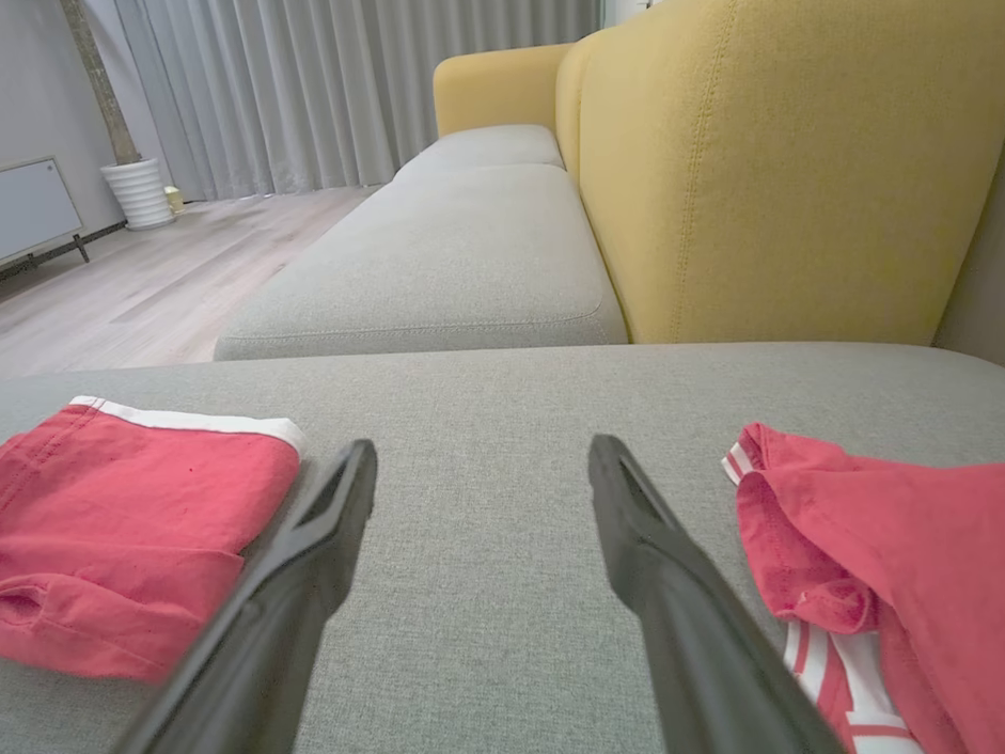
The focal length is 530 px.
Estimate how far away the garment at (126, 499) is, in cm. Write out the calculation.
Physical size ≈ 15.5 cm
Edges: (11, 657), (190, 413)
Size in the image = √((190 - 11)² + (657 - 413)²) = 303 px
Depth = focal length × physical size / size in the image = 530 × 15.5 / 303 = 27.1 cm
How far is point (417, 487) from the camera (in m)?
0.32
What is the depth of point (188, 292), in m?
2.00
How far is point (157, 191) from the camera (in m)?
3.12
